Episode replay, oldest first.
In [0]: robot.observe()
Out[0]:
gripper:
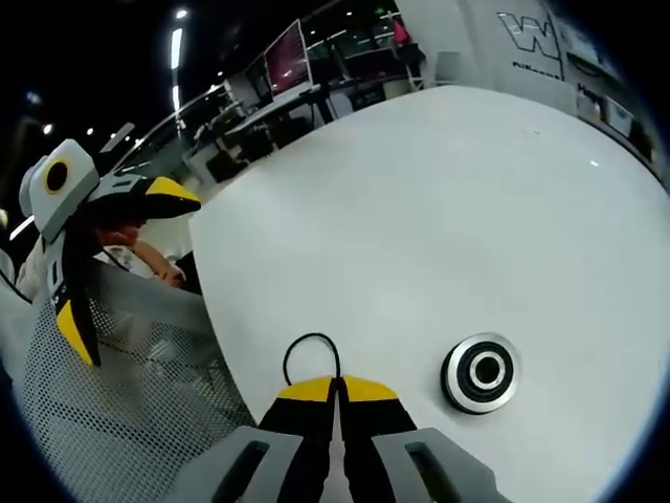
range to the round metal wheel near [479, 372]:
83 millimetres
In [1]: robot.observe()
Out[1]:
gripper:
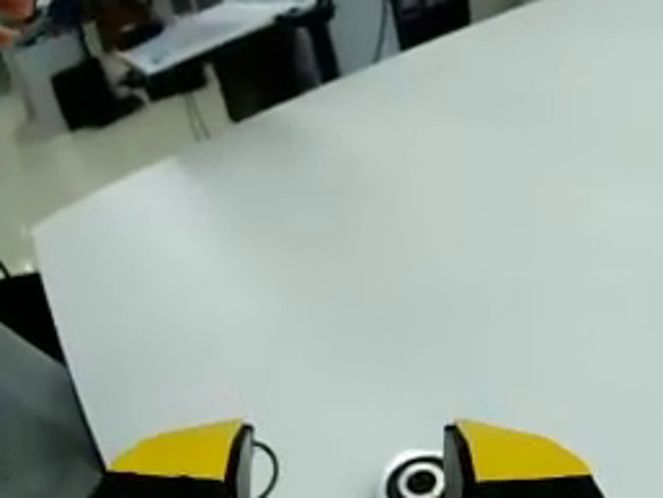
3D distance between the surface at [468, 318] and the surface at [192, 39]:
619 millimetres
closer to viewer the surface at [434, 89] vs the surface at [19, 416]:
the surface at [19, 416]
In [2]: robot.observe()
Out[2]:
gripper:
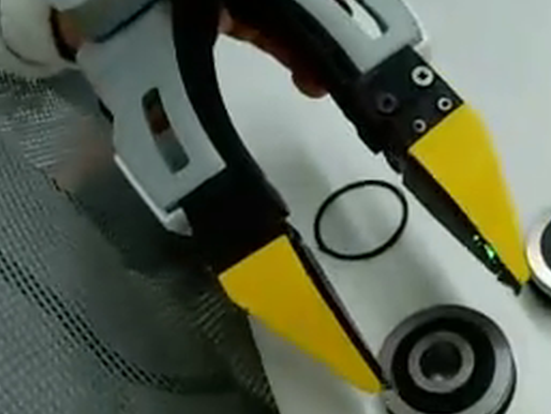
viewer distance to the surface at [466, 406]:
111 millimetres
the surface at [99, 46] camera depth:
125 millimetres
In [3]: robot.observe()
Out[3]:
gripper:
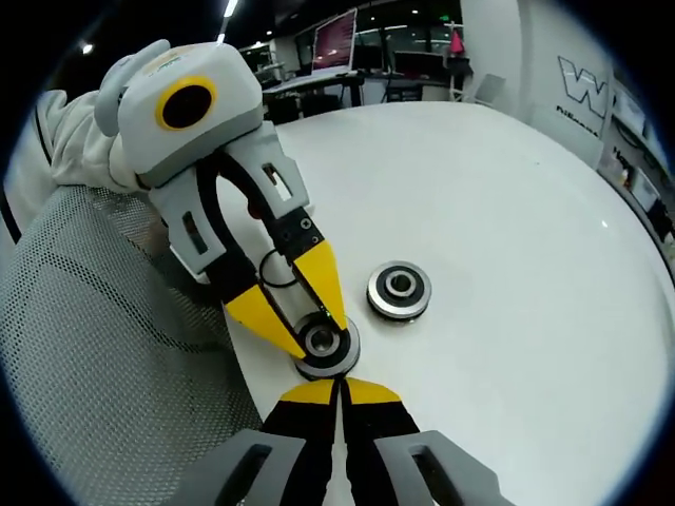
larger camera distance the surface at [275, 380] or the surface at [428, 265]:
the surface at [428, 265]
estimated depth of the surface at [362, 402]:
79 millimetres
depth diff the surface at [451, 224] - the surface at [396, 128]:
-184 millimetres
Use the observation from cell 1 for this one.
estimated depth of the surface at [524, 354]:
285 millimetres
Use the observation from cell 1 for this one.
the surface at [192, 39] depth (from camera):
744 millimetres
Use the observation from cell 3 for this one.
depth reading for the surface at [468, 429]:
93 millimetres
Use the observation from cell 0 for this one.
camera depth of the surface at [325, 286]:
171 millimetres
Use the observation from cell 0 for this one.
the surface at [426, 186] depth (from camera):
212 millimetres
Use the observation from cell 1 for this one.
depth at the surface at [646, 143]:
427 millimetres
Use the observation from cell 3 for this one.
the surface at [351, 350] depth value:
120 millimetres
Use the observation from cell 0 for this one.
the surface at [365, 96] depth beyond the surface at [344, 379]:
1566 millimetres
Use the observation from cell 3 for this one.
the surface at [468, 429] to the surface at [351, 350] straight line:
92 millimetres
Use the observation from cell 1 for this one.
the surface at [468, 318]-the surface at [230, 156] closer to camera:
the surface at [468, 318]
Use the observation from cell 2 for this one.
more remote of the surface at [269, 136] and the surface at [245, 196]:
the surface at [269, 136]
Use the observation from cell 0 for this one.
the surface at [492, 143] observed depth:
240 millimetres
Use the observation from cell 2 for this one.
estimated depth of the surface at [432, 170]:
102 millimetres
